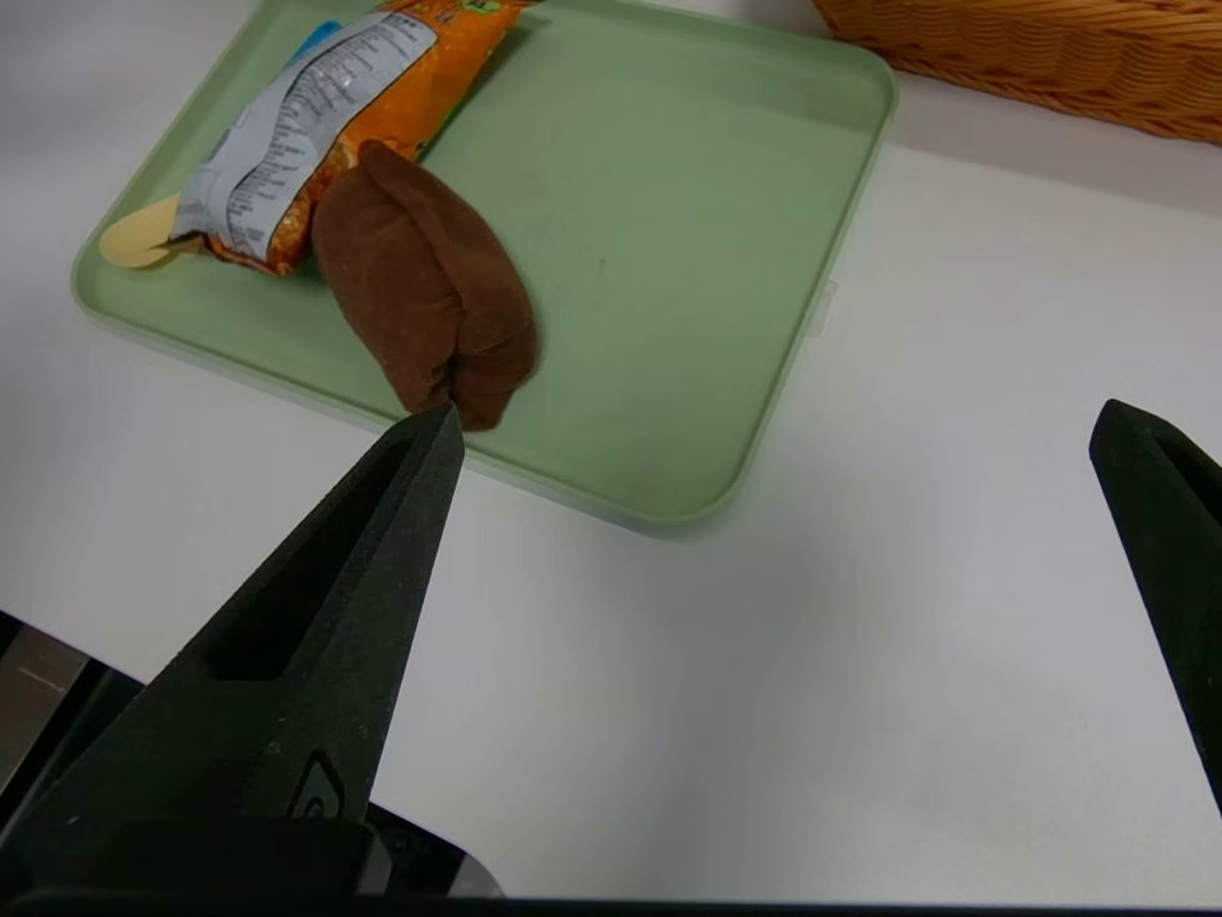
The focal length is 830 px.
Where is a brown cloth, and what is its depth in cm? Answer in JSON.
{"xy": [416, 265], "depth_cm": 33.1}
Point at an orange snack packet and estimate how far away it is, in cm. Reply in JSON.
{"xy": [382, 78], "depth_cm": 39.5}
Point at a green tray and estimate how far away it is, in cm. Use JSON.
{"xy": [660, 142], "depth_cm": 42.1}
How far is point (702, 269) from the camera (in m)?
0.391
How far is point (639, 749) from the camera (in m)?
0.322
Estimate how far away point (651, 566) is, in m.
0.347
